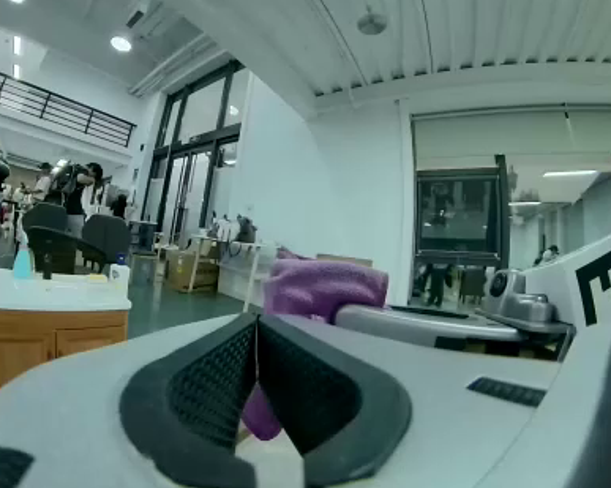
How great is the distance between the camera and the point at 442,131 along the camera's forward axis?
232.5cm

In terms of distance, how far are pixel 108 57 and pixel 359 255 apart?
698.9 cm

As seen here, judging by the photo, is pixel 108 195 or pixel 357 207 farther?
pixel 108 195

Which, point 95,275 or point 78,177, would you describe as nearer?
point 95,275

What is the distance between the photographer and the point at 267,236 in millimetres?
3019

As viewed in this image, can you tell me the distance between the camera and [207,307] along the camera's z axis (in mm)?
2429

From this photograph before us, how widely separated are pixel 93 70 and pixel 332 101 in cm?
614.3

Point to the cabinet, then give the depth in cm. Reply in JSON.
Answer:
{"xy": [46, 335], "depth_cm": 52.6}

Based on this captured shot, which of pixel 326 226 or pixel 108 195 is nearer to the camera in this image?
pixel 326 226

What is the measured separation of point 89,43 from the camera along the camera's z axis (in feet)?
9.005

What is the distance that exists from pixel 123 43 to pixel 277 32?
4.910 meters

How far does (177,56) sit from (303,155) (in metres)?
4.139

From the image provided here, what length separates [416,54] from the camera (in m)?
1.814

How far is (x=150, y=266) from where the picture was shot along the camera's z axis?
275.4 cm

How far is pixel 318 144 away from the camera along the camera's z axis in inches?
108.09

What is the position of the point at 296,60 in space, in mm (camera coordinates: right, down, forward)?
(-18, -1831, 1977)

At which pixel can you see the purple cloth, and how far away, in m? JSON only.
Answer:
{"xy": [326, 285], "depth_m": 0.163}

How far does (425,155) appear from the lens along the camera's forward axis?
2424 mm

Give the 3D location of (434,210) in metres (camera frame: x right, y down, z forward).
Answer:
(1.361, -0.302, 2.430)
